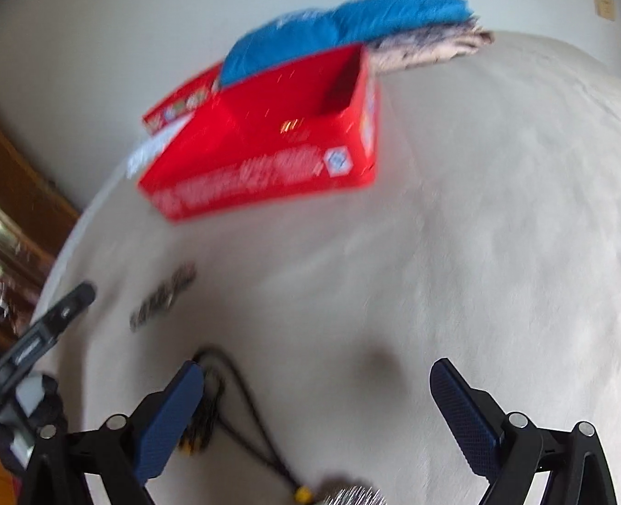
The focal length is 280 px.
What's nearer the camera in this picture, the spot at x=216, y=369 or the spot at x=315, y=247? Answer: spot at x=216, y=369
What's nearer the camera in this picture, the spot at x=105, y=213 or the spot at x=74, y=230? Answer: spot at x=105, y=213
What's nearer the camera in this picture, the spot at x=128, y=268 or the spot at x=354, y=241? Answer: spot at x=354, y=241
Distance between the spot at x=315, y=247 and the spot at x=216, y=369 please
I need it in m. Number only. Answer: 0.108
What is the Euclidean distance between the spot at x=354, y=241 and the spot at x=74, y=230? I need it in m. Number only. Answer: 0.847
Would the spot at x=448, y=94 be more than 0.41 m from the camera in this shot? True or false? Answer: false
Find the real distance, not the image one, between the spot at x=105, y=213 and the spot at x=128, y=268. I need it in m. Number only. Answer: 0.336
